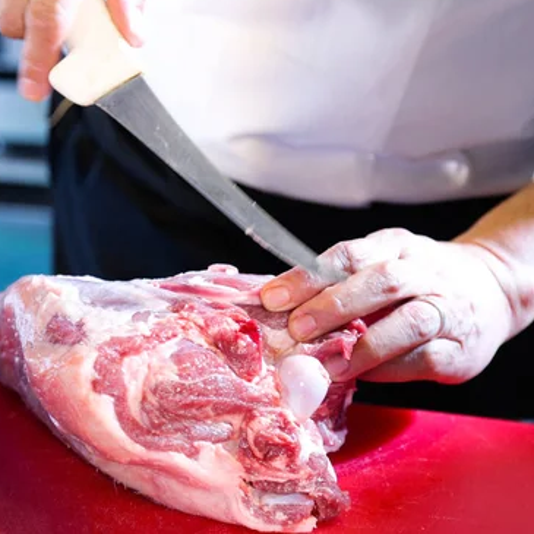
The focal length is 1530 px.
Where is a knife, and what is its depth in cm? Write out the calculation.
Location: (154, 125)
Opposite edges: (69, 34), (315, 274)
Span in the image = √((315 − 69)² + (274 − 34)²) = 344 px
Physical span ≈ 19.0 cm
Distance = focal length × physical span ÷ span in the image = 1530 × 19.0 ÷ 344 = 84.5 cm
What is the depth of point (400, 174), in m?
1.003
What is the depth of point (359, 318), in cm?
88.0
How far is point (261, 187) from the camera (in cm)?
102.9
